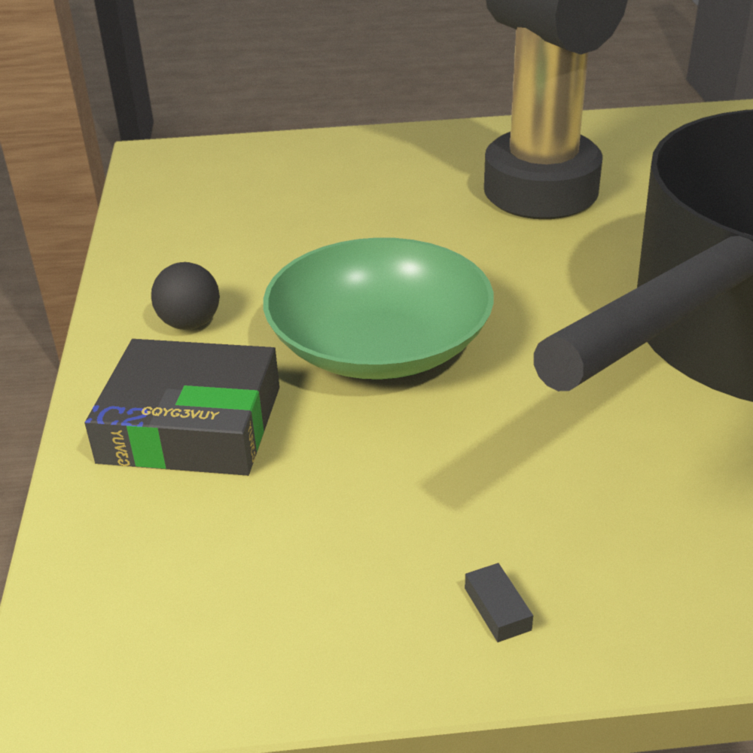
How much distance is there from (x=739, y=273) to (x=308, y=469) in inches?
8.89

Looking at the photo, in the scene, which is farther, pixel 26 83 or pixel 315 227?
pixel 26 83

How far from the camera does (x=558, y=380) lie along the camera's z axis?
391 mm

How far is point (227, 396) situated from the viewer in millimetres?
518

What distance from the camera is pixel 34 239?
6.283ft

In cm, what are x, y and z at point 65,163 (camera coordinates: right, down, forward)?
(-54.9, -37.7, 183.0)

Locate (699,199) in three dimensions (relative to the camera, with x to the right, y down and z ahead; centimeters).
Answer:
(19.9, -10.9, 63.8)

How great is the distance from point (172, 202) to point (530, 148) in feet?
0.842

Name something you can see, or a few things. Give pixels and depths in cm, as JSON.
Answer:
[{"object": "block", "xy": [498, 602], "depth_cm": 43.3}, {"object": "ball", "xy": [185, 295], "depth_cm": 59.0}]

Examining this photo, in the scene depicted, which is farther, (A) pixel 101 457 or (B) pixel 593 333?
(A) pixel 101 457

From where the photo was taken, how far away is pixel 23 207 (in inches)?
73.78

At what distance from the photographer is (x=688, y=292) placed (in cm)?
44.3

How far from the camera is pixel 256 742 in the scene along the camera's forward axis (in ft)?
1.297

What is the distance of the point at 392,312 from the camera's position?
2.027ft

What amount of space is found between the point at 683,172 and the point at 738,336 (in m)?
0.134

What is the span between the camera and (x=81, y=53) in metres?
3.616

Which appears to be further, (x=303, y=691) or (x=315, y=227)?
(x=315, y=227)

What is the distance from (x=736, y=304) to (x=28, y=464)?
5.369 ft
